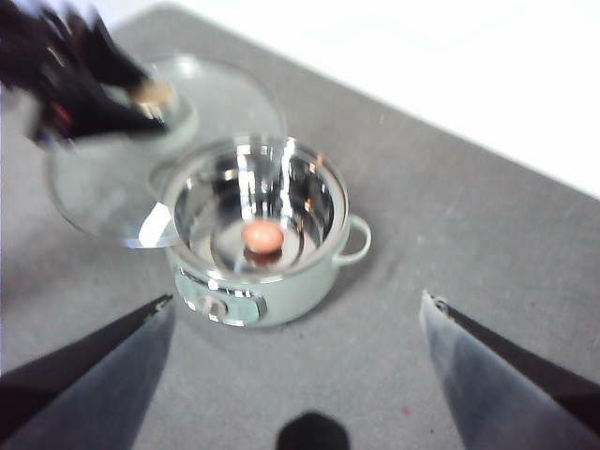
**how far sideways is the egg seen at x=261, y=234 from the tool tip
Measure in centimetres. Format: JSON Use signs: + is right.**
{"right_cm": -6}

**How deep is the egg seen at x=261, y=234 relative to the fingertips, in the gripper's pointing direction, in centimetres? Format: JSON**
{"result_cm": 40}

